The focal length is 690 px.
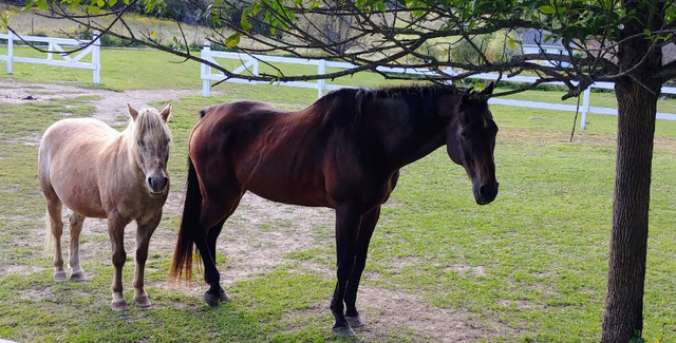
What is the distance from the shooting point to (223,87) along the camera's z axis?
64.4 ft

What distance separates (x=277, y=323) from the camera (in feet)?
16.0

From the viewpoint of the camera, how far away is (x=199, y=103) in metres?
15.7

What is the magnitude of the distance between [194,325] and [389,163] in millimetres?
1768

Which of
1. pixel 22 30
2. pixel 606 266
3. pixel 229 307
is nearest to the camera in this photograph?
pixel 229 307

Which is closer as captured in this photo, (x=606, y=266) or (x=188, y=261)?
(x=188, y=261)

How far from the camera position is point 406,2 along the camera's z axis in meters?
3.29

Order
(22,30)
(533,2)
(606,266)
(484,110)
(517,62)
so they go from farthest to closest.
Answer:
(22,30)
(606,266)
(484,110)
(517,62)
(533,2)

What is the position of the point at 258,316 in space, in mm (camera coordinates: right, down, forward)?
(-581, 1054, 5016)

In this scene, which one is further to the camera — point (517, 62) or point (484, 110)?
point (484, 110)

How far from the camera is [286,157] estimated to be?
5.03 m

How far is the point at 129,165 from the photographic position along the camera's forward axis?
16.0ft

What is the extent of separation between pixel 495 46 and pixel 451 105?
15.5 m

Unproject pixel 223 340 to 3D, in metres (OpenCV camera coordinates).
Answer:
(-0.76, 1.13, 4.59)

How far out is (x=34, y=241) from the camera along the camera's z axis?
6.53 m

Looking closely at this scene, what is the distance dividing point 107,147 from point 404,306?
2.60m

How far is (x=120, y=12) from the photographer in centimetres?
301

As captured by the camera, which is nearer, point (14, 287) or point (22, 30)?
point (14, 287)

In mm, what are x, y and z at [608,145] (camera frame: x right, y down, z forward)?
(5495, -536, 13961)

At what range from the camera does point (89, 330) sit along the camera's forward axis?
15.2 ft

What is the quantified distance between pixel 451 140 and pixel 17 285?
3540 millimetres

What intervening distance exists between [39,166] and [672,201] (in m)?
7.82

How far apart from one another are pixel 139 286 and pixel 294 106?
11.6 meters
